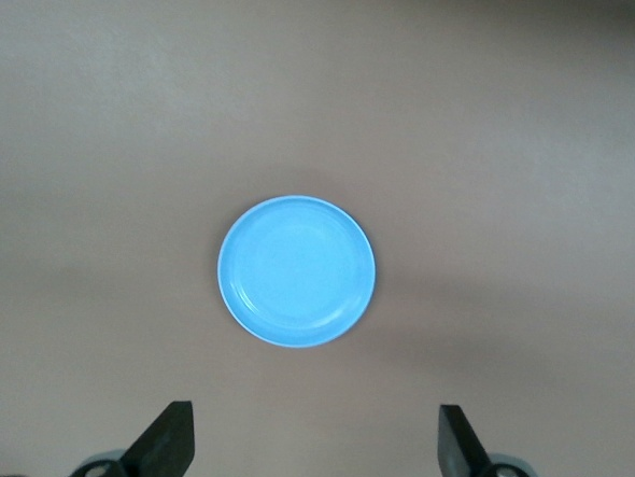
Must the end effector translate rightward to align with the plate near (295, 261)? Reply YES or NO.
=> NO.
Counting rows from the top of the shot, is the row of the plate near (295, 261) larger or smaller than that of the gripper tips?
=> Smaller.
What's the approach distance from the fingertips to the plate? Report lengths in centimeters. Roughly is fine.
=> 38
